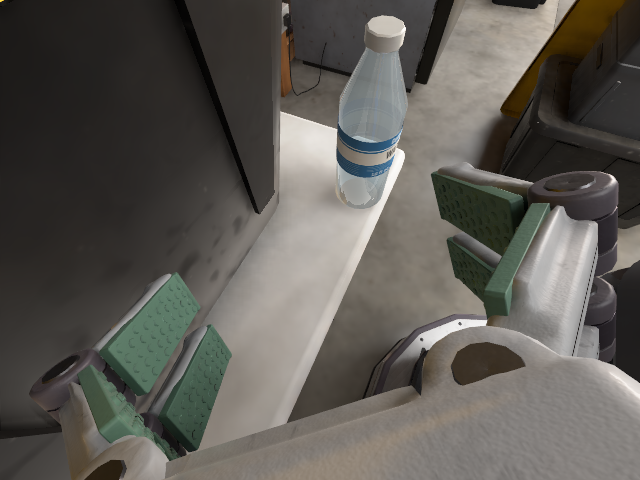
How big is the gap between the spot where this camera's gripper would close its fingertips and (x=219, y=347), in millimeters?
59

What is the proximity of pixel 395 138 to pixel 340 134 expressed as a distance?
54mm

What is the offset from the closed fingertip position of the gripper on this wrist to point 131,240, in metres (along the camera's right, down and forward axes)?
(-0.105, -0.015, 0.032)

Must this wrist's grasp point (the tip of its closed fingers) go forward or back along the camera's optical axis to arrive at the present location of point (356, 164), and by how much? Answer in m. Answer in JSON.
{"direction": "forward", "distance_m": 0.174}

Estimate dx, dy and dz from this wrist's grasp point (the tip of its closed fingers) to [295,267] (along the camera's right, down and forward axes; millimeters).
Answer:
(-29, 18, 215)

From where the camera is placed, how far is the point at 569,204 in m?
0.062

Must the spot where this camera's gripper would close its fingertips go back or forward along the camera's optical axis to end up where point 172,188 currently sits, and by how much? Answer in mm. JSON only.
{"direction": "forward", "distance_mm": 45}

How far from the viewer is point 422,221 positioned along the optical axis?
1186 mm

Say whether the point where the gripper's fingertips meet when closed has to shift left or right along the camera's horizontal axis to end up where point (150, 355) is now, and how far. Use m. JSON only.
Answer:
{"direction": "left", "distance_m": 0.056}

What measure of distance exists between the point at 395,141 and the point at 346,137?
0.049 meters

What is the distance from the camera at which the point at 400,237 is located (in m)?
1.153

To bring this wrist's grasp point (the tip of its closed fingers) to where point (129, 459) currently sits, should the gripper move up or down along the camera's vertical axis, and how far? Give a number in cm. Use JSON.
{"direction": "down", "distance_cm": 1.8}

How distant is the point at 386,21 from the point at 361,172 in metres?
0.131

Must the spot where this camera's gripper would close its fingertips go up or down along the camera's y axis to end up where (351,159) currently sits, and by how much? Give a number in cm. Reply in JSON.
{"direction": "up", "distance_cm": 9.9}

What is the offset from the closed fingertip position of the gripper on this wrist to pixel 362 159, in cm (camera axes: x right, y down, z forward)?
(4.3, -9.7, 16.5)

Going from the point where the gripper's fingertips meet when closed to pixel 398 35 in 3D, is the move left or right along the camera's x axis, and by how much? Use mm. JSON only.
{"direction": "right", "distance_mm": 57}

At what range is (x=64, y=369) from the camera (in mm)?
78

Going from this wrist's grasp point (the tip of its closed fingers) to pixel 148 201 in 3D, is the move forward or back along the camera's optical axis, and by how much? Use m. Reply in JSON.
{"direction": "forward", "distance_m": 0.031}

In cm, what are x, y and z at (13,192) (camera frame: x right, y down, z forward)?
(-10.5, -1.6, 9.9)

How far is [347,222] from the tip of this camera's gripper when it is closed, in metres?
0.248
